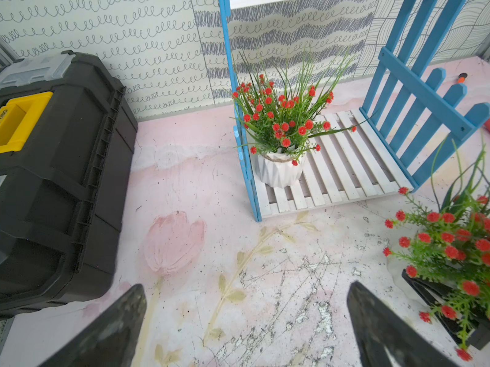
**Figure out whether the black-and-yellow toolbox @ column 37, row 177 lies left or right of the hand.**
Left.

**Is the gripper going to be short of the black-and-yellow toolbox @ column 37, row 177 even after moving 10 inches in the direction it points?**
No.

